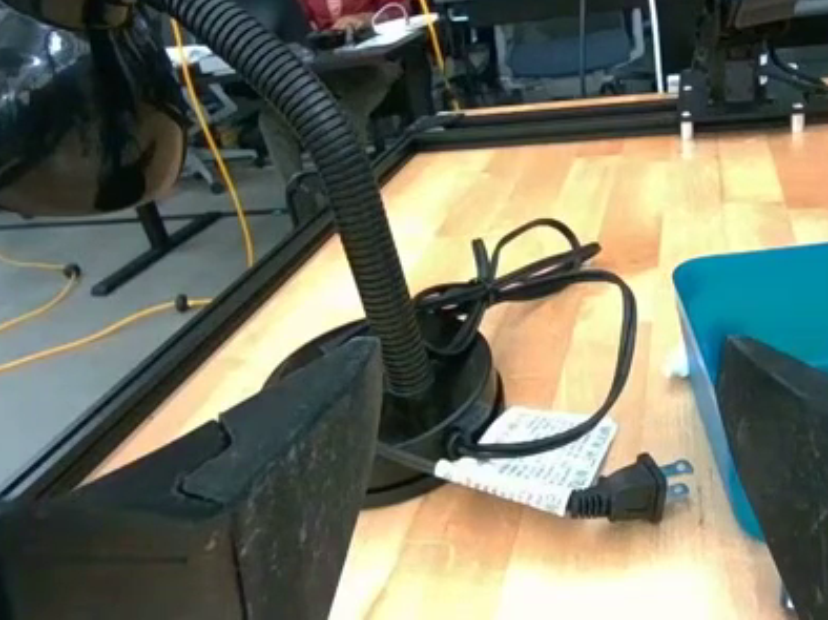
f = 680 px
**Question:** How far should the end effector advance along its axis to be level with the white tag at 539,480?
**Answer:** 134 millimeters

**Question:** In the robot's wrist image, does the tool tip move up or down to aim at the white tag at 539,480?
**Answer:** down

